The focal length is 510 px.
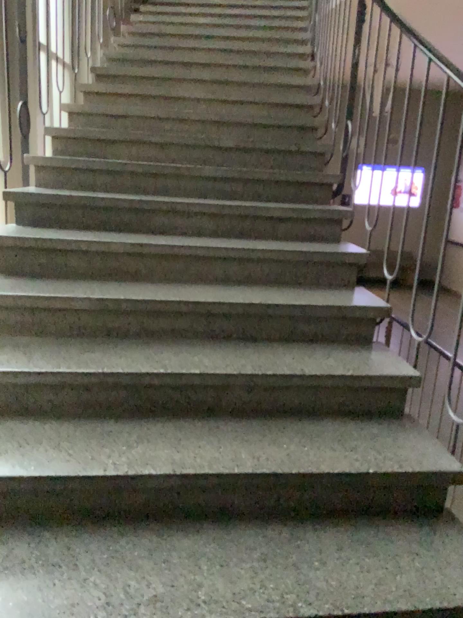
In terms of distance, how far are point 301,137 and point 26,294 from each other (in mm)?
1920

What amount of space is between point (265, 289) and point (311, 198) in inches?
31.1

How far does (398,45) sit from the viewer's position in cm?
200

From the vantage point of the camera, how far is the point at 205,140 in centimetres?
294

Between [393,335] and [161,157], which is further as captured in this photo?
[161,157]

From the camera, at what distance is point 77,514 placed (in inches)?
53.3

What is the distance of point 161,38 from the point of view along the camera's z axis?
4191mm

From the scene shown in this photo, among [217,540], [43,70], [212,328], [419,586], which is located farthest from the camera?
[43,70]

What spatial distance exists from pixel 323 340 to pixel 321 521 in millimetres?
719

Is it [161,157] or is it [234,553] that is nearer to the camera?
[234,553]

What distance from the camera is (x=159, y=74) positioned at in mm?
3654

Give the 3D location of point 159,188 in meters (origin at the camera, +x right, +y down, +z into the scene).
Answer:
(-0.36, -0.58, 2.56)

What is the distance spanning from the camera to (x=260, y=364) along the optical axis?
1676 millimetres

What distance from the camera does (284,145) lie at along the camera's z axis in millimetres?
2936

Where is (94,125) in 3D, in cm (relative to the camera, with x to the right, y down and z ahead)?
(-82, -106, 303)

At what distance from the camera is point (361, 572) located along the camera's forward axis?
122 cm

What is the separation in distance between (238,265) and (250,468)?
3.30 feet

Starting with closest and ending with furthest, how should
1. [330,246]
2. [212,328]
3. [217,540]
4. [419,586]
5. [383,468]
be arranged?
1. [419,586]
2. [217,540]
3. [383,468]
4. [212,328]
5. [330,246]

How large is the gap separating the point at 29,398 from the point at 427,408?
2278 millimetres

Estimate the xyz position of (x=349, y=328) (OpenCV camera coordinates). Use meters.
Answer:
(0.46, 0.10, 1.95)

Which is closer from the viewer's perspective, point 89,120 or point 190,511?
point 190,511

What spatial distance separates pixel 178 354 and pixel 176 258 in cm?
58

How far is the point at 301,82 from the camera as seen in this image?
367cm
